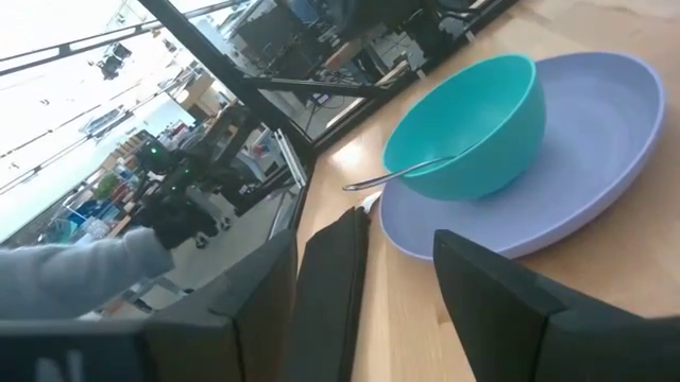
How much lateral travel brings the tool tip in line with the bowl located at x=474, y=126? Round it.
Around 0.13 m right.
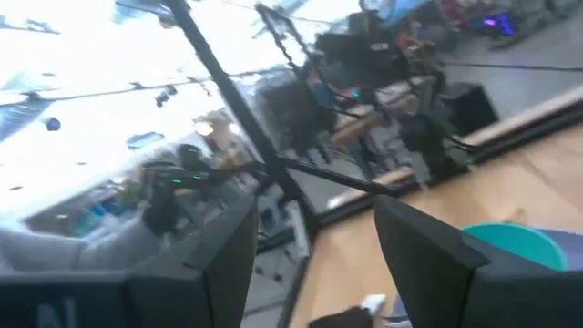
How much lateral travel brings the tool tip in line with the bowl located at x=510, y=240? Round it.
Around 0.23 m right.
